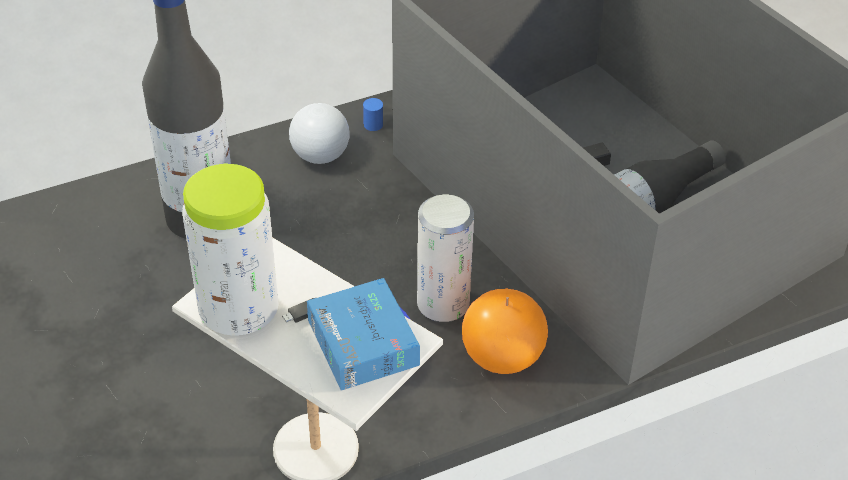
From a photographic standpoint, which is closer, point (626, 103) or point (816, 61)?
point (816, 61)

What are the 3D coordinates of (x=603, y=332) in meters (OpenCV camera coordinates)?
(0.173, 0.089, 1.339)

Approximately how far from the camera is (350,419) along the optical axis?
108.5 centimetres

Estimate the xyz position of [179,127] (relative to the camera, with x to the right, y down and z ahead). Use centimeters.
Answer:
(-23.8, -11.0, 135.6)

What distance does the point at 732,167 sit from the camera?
1.543 meters

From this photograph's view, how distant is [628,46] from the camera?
63.35 inches

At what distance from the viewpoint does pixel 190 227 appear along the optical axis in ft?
3.483

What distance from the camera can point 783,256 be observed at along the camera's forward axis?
4.512 feet

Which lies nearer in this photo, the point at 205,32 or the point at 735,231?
the point at 735,231

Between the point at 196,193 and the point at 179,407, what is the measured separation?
32.8cm

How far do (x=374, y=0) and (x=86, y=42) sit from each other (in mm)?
662

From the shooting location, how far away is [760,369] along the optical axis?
897 mm

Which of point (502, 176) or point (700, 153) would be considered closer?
point (502, 176)

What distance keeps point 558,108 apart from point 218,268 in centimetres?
65.1

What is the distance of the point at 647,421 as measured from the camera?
86.7 cm

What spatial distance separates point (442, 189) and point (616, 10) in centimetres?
30.7

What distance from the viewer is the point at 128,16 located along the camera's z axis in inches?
125.48
